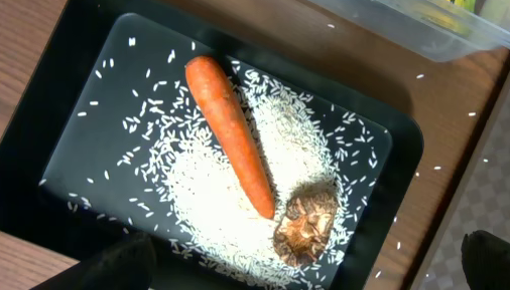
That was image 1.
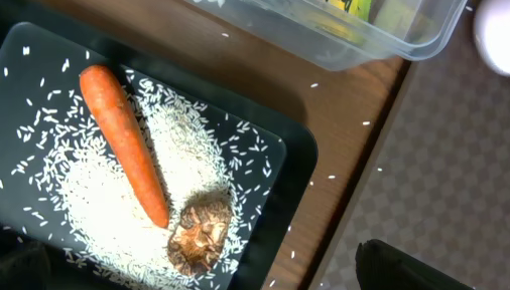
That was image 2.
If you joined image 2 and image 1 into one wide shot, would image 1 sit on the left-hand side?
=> yes
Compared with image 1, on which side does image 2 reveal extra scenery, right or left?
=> right
